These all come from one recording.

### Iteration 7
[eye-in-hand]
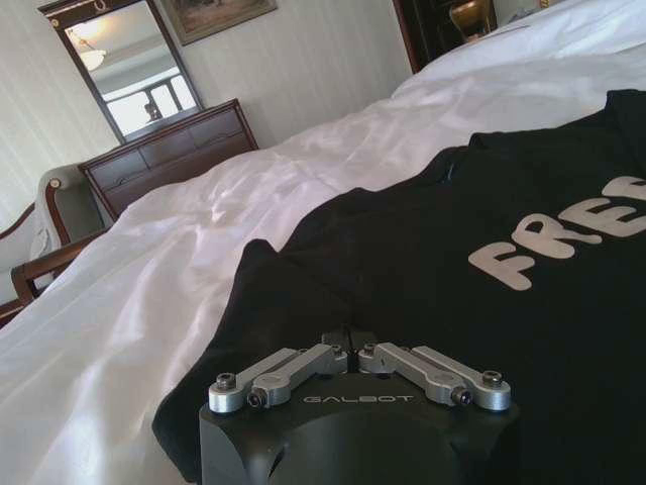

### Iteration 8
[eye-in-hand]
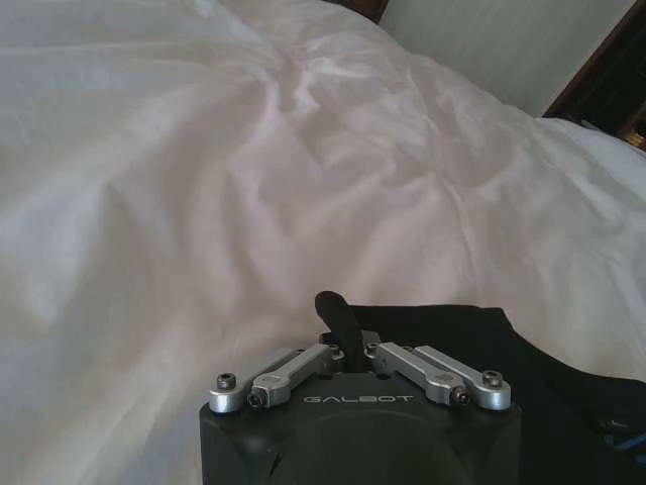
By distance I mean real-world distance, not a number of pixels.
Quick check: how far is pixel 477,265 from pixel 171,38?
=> 0.37 m.
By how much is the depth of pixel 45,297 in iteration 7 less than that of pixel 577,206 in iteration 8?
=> 0.08 m.
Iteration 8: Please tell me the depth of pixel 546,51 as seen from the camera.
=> 2.87 m.
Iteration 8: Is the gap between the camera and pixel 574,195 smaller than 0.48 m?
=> No.
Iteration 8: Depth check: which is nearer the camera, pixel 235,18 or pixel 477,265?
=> Pixel 477,265.
